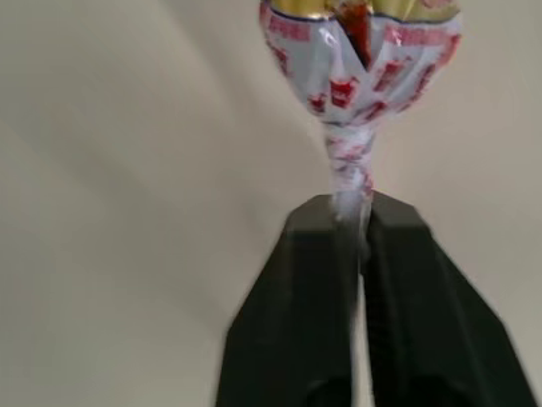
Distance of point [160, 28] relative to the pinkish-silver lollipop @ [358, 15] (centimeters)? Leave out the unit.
7.1
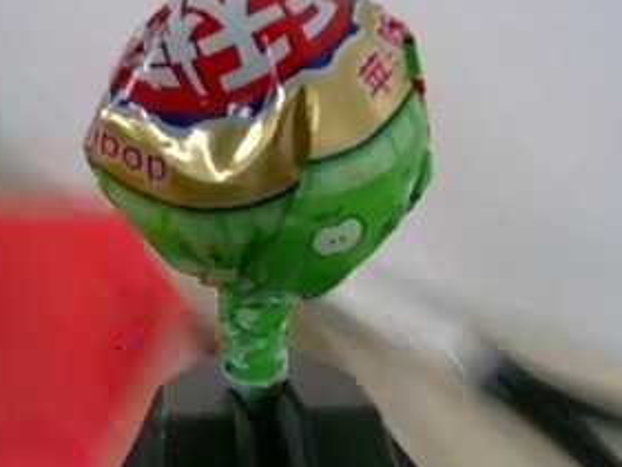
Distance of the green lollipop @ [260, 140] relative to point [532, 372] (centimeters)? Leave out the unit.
50.9
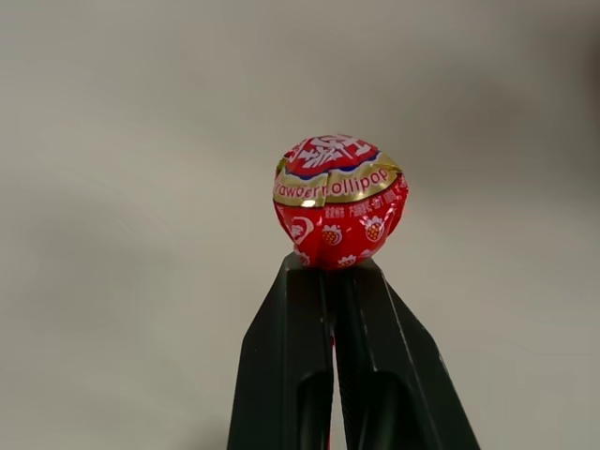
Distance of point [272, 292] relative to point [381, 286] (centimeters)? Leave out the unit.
2.1
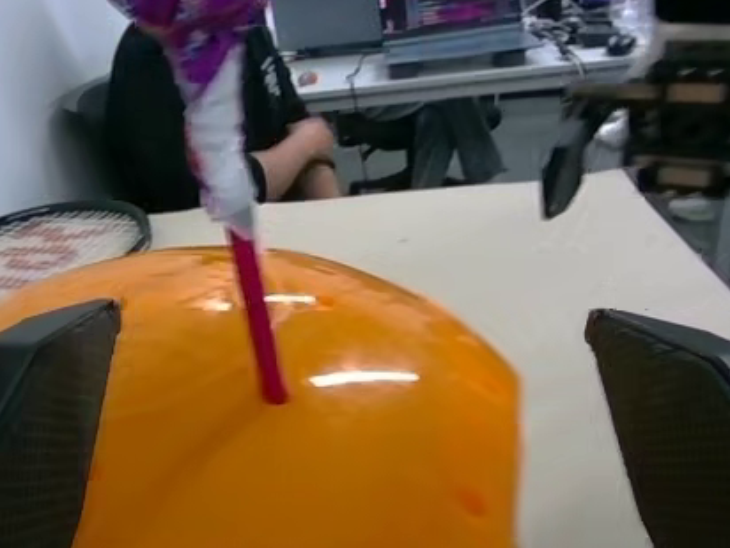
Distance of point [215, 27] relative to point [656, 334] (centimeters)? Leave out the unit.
7.9
